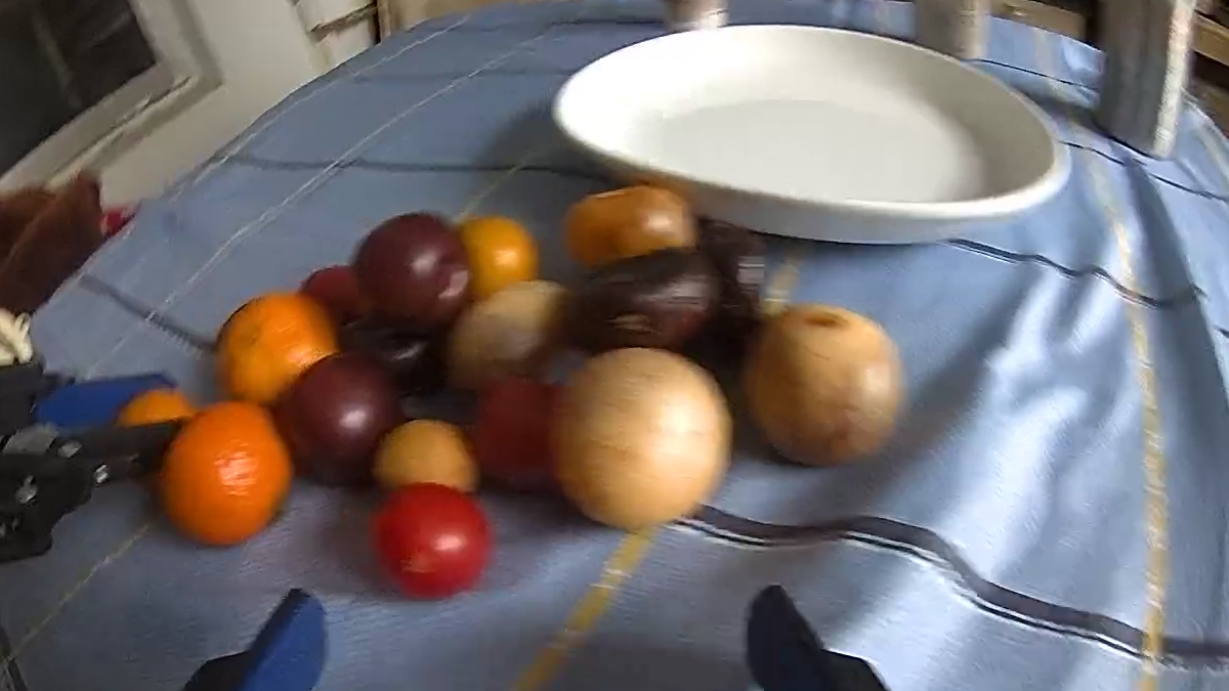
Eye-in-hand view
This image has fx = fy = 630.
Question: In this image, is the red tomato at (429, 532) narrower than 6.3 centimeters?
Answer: yes

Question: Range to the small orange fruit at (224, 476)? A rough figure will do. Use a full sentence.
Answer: The distance from the camera to the small orange fruit at (224, 476) is 17 centimeters.

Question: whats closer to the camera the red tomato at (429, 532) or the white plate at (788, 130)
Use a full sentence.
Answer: From the camera's viewpoint, the closer of the red tomato at (429, 532) and the white plate at (788, 130) is the red tomato.

